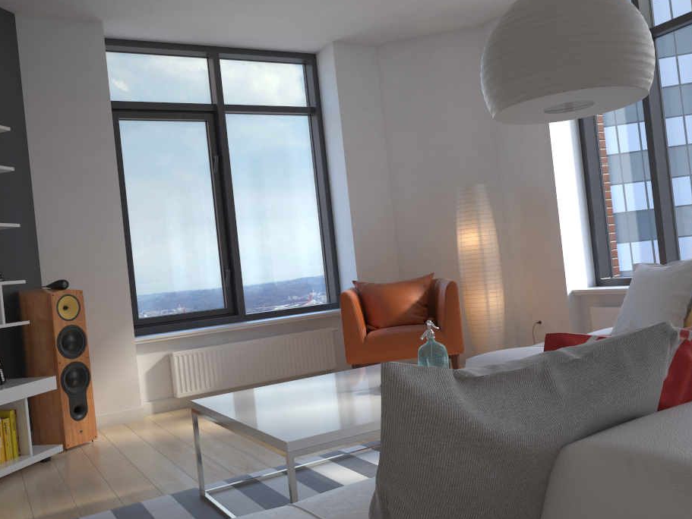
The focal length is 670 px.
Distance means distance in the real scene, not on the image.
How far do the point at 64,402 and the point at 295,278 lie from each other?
8.06ft

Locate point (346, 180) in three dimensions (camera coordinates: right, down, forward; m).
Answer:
(0.01, -0.70, 6.02)

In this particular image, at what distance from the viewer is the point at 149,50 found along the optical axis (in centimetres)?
564

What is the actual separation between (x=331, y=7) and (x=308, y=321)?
2.61m

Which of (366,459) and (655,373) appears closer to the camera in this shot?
(655,373)

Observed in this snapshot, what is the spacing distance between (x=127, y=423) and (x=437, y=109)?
12.1 feet

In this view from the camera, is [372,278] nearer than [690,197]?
No

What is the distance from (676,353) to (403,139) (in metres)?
5.23

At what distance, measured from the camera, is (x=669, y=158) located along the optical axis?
196 inches

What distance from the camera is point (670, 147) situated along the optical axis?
497cm

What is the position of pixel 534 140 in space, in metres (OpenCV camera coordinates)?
(1.56, -0.98, 5.54)

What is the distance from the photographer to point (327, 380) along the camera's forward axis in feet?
10.5

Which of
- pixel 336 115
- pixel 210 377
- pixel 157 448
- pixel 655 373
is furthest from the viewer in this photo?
pixel 336 115

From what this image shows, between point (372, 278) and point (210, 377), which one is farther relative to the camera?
point (372, 278)

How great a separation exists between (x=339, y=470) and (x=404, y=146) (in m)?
3.66

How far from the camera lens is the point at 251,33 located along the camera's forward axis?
5628 millimetres

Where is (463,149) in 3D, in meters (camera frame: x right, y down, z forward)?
(1.06, -0.99, 6.04)

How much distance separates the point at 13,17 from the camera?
15.7ft

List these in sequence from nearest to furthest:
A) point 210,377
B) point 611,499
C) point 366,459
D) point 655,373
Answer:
point 611,499 < point 655,373 < point 366,459 < point 210,377

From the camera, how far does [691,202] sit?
191 inches

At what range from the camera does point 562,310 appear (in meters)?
5.43

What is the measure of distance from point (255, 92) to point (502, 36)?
4.17 meters

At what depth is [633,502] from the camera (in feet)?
2.49
